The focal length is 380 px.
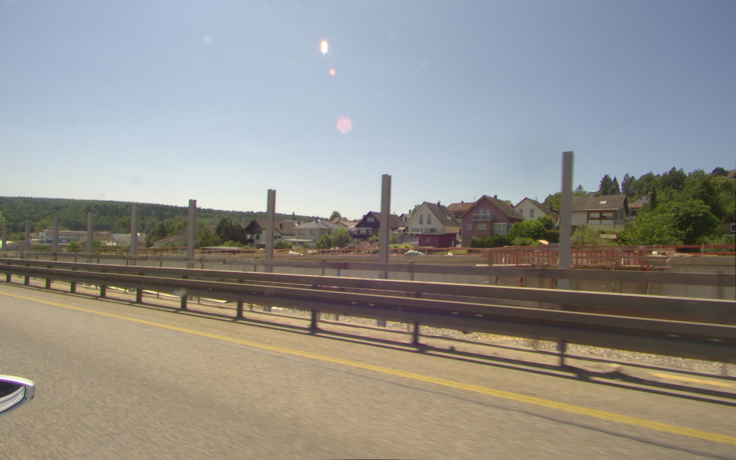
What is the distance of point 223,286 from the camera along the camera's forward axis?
757cm

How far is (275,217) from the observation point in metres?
14.4

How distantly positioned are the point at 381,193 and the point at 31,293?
35.1 ft

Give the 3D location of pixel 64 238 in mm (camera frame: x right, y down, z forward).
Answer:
(-19991, 110, 24726)

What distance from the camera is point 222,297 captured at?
7.53 metres

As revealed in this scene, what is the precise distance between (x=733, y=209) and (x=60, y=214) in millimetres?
106860

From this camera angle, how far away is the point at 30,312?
812cm

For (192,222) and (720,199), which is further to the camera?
(720,199)

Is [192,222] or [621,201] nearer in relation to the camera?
[192,222]

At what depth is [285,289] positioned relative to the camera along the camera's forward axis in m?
6.67

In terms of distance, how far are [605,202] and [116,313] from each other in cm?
8999

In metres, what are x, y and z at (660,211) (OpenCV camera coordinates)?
(48.85, -4.11, 62.95)

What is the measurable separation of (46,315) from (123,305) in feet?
4.85

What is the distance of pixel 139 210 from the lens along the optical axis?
64.6 ft

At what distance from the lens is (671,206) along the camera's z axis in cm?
6192

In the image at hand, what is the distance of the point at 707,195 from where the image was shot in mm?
70157

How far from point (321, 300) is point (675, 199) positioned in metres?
91.0

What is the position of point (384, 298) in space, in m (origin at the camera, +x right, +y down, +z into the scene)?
(0.24, 0.87, 5.59)

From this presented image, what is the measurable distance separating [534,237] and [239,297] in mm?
68541

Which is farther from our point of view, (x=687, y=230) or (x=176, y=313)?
(x=687, y=230)

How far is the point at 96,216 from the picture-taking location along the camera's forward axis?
2235 cm

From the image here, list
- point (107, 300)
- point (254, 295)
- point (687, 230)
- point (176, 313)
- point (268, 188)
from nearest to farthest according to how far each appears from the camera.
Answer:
point (254, 295) < point (176, 313) < point (107, 300) < point (268, 188) < point (687, 230)

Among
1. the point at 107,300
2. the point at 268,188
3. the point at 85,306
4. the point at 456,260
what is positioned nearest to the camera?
the point at 85,306
